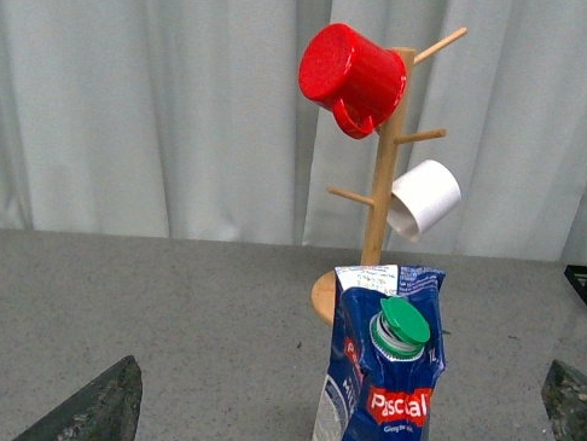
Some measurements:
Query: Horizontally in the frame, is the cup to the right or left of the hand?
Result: right
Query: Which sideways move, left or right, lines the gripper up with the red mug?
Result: right
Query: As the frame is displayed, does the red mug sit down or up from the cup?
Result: up
